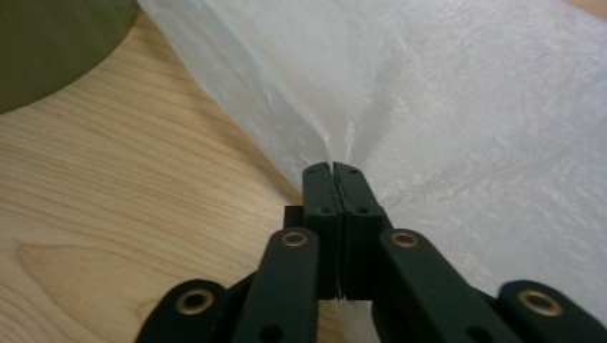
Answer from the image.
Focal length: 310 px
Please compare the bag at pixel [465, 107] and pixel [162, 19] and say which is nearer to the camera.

The bag at pixel [465, 107] is in front.

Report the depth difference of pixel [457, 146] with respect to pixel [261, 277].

65 mm farther.

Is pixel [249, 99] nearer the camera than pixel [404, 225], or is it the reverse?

The nearer one is pixel [404, 225].

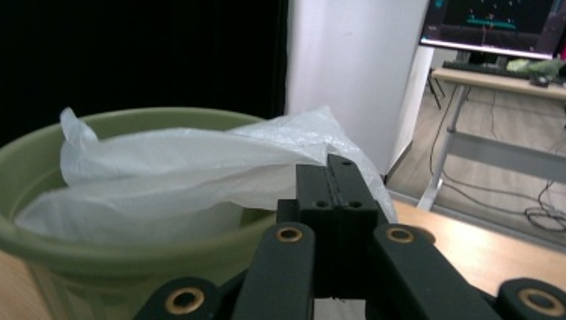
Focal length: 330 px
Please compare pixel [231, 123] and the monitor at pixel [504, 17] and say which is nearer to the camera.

Pixel [231, 123] is in front.

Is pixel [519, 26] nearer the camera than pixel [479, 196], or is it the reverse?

The nearer one is pixel [519, 26].

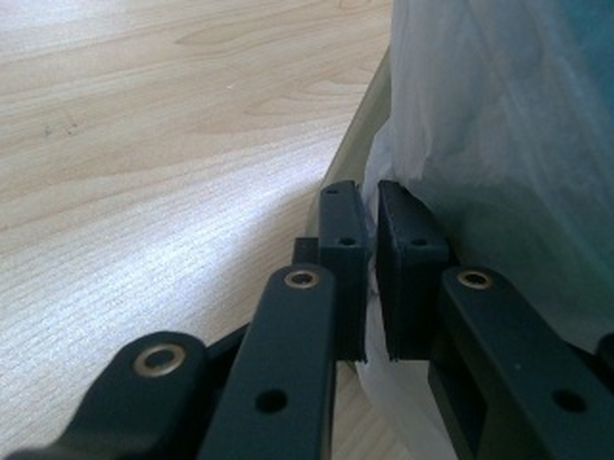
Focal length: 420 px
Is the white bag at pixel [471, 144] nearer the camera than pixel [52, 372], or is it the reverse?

The nearer one is the white bag at pixel [471, 144].

